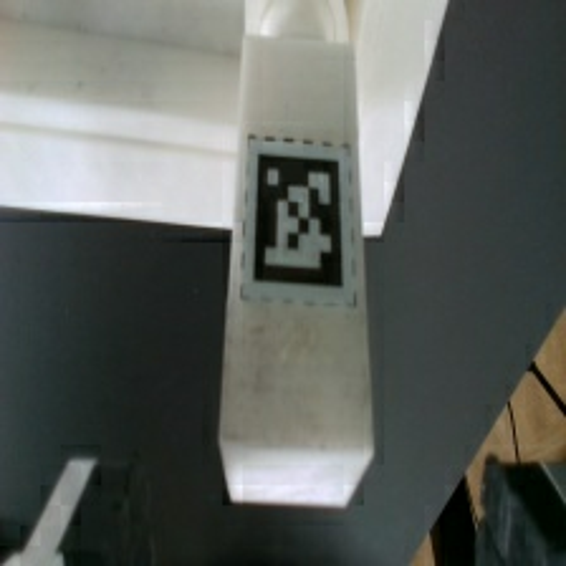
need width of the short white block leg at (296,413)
2.9 cm

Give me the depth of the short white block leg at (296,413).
7.9 cm

